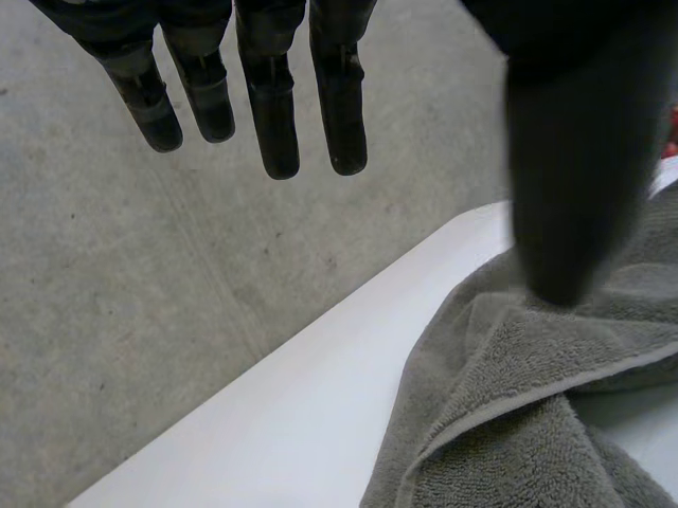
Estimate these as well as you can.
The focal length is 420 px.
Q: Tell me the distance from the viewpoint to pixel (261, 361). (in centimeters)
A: 67.3 centimeters
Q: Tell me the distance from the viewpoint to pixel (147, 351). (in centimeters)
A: 58.1 centimeters
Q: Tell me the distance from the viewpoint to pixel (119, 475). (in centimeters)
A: 50.9 centimeters
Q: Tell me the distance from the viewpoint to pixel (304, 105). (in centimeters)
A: 81.3 centimeters
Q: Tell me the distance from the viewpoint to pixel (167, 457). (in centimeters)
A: 49.3 centimeters
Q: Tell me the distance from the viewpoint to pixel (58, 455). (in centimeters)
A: 50.4 centimeters
